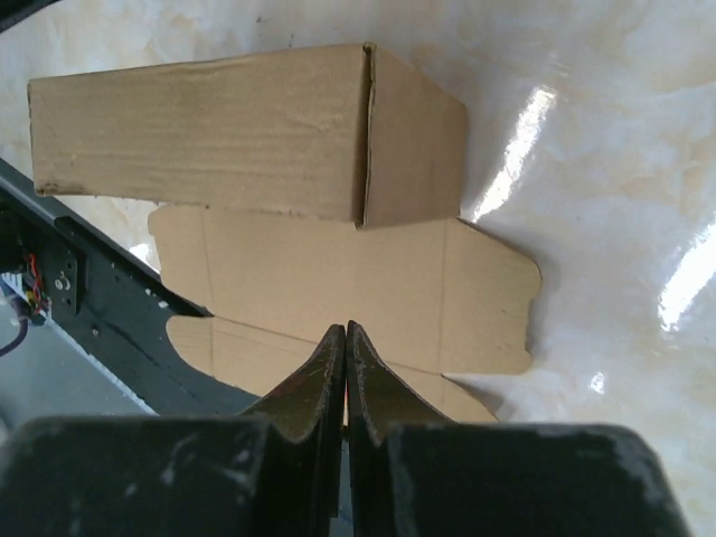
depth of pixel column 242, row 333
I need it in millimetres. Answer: Roughly 312 mm.
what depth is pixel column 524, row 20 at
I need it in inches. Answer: Maybe 6.8 in.
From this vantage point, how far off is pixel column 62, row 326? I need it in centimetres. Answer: The depth is 43.6 cm.
